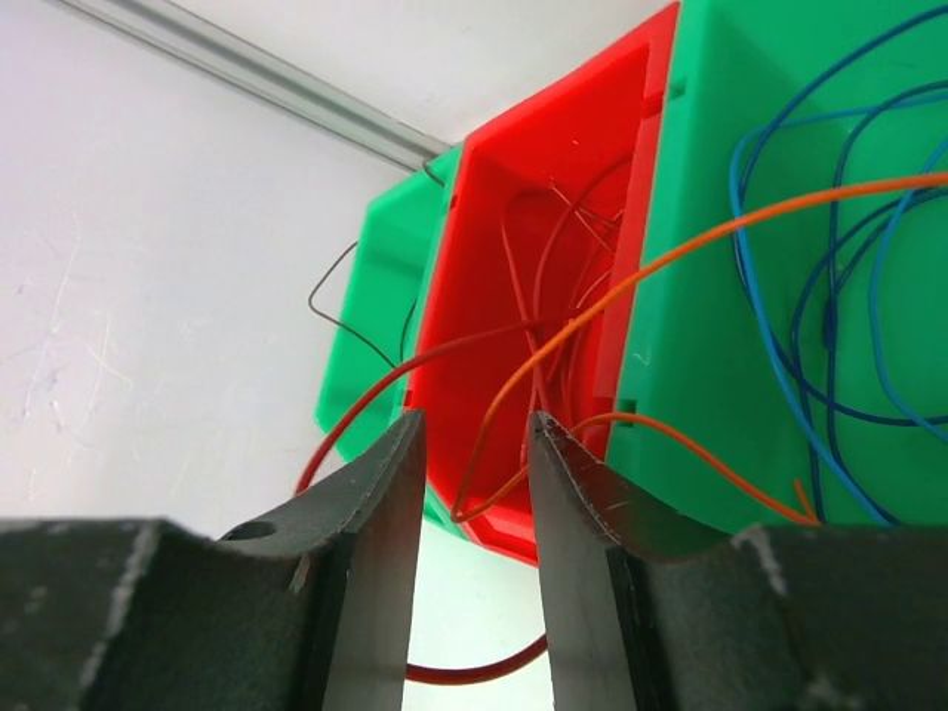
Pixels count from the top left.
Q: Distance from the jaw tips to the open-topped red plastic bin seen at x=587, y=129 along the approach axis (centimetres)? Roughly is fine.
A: 13 centimetres.
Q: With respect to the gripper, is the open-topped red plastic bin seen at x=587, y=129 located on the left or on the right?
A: Right.
